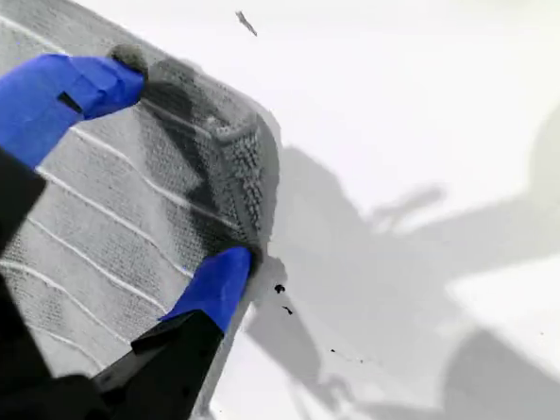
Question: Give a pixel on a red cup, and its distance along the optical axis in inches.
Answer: No red cup visible

Question: Where in the image can you see the towel?
Answer: (89, 201)

